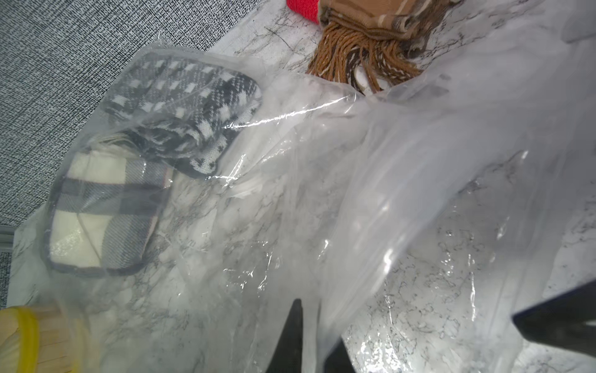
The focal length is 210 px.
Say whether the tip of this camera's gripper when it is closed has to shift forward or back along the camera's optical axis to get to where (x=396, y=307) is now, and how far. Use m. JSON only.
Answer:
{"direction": "forward", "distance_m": 0.099}

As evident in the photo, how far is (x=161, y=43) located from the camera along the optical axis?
41.2 centimetres

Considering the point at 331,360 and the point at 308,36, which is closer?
the point at 331,360

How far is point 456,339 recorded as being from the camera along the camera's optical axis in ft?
0.57

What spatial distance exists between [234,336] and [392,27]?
38.0 cm

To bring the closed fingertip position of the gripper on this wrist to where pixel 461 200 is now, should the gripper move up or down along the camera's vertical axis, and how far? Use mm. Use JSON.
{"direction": "up", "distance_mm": 40}

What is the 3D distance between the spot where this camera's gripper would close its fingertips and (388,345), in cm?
14.5

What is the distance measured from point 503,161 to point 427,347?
0.18 m

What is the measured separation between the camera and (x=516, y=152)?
0.20 meters

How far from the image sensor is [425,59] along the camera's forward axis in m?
0.26

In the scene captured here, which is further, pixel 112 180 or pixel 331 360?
pixel 112 180

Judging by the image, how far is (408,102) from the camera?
0.819ft

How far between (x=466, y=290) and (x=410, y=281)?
0.144 feet

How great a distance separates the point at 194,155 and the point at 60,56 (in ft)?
1.12

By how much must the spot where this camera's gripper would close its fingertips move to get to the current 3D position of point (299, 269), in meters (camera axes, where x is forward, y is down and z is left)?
(0.136, 0.033, 0.005)

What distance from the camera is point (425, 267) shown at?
19.6 centimetres

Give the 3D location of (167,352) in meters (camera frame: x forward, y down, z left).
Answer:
(0.249, 0.184, 0.164)

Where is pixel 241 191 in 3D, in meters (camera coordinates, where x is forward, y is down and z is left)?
(0.287, 0.003, 0.086)

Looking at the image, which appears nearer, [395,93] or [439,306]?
[439,306]

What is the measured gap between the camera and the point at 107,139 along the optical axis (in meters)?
0.29

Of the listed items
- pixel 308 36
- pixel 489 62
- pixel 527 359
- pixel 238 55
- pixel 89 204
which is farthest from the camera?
pixel 238 55

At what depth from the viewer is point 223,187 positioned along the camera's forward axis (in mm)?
298

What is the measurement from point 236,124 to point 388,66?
8.97 inches

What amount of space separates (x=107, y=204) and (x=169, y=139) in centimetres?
12.1

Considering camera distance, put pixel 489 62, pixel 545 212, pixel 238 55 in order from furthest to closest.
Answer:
pixel 238 55, pixel 489 62, pixel 545 212

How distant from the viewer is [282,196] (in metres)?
0.27

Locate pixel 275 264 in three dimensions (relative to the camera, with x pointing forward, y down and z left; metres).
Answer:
(0.242, 0.082, 0.032)
